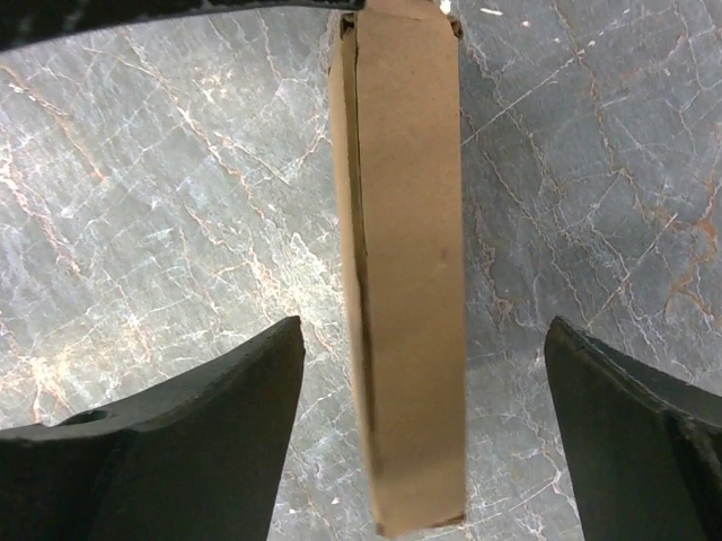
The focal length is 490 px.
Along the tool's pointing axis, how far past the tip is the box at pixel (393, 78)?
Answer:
Estimated 1.5 centimeters.
